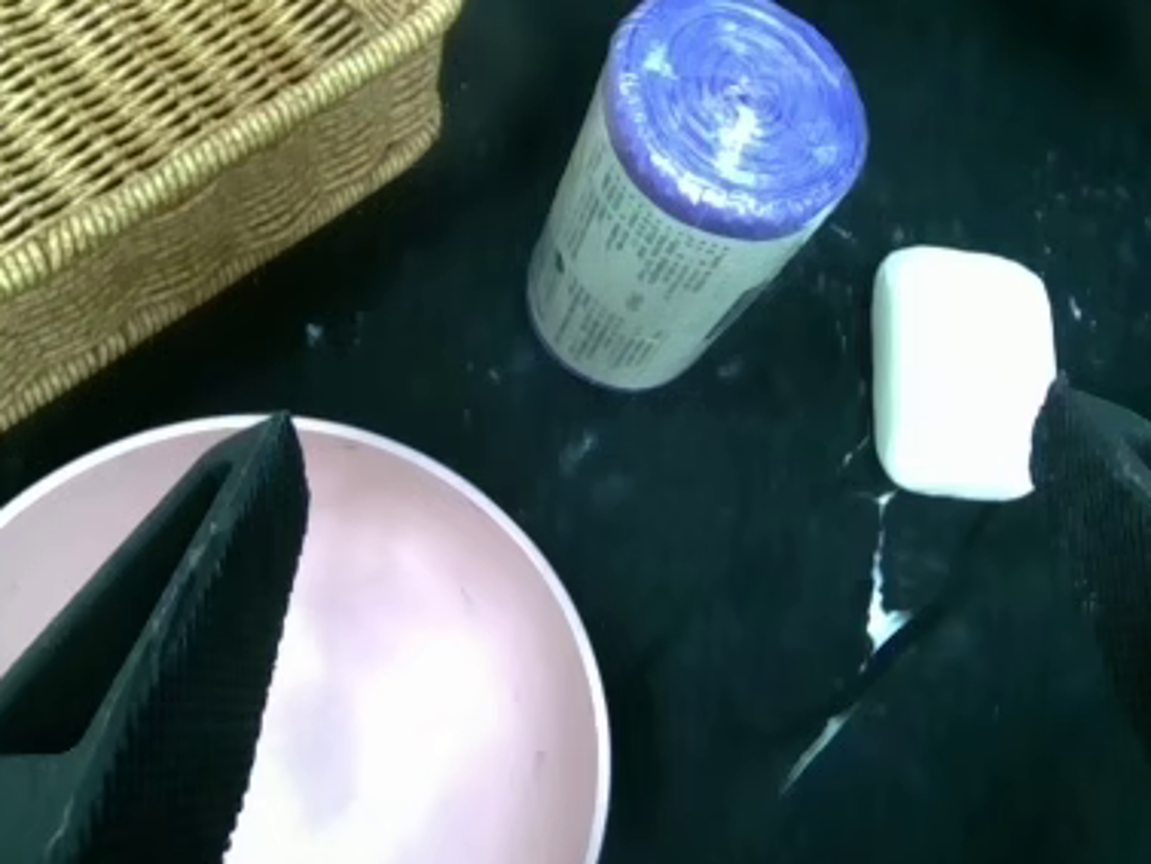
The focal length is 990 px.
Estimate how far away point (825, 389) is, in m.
0.339
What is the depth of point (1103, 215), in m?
0.388
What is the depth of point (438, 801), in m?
0.267
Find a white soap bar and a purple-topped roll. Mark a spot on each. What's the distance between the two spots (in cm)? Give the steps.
White soap bar: pixel (963, 328), depth ~ 33.4 cm
Purple-topped roll: pixel (718, 151), depth ~ 21.8 cm
Offset across the image ~ 10.1 cm
Depth offset = 33.4 - 21.8 = 11.6 cm
Distance = sqrt(offset across the image**2 + depth offset**2) = sqrt(10.1**2 + 11.6**2) = 15.4 cm
